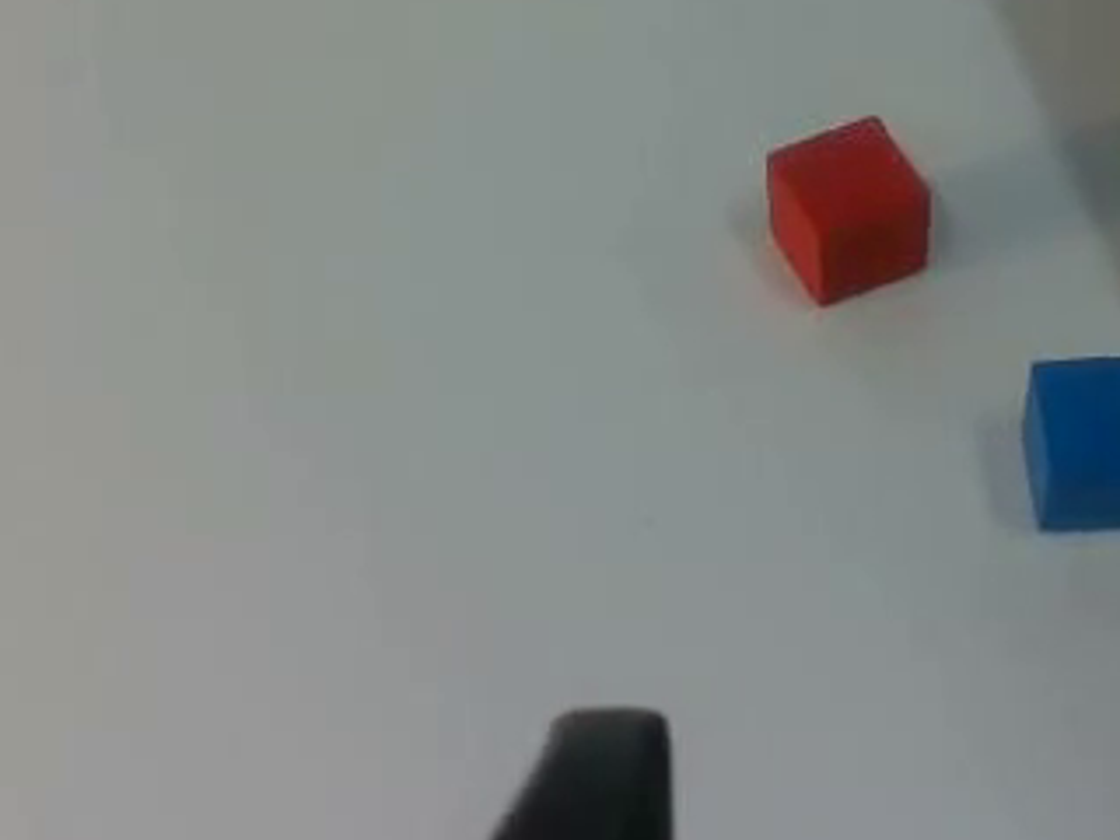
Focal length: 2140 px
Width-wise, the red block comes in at 4.0 cm.
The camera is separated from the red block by 49.8 cm.
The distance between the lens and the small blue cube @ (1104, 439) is 45.2 cm.
